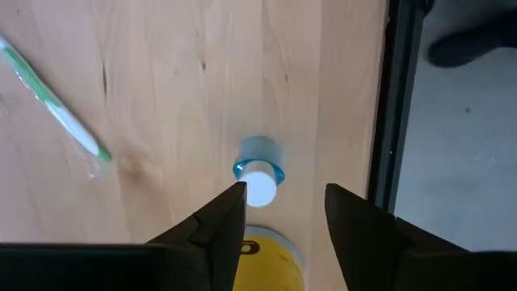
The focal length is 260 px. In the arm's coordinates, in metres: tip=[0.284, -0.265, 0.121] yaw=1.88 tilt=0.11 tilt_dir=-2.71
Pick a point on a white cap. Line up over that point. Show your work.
White cap: at (257, 176)
Going straight down, the gripper lands at: (274, 135)
Error right in the image ≈ -0.014 m
Error up in the image ≈ -0.006 m
Image right, in the arm's axes = (cos(yaw), sin(yaw)) = (cos(1.88), sin(1.88)) = (-0.304, 0.953)
Image up, in the arm's axes = (-sin(yaw), cos(yaw)) = (-0.953, -0.304)
Move = error right * image right + error up * image up = -0.014 * (-0.304, 0.953) + (-0.006) * (-0.953, -0.304) = (0.010, -0.012) m
Goal = tip + move = (0.284, -0.265) + (0.010, -0.012) = (0.294, -0.277) m
Distance to move = sqrt(0.010^2 + (-0.012)^2) = 0.016 m
Lined up before moving (within 0.02 m)? 0.016 < 0.02, so yes
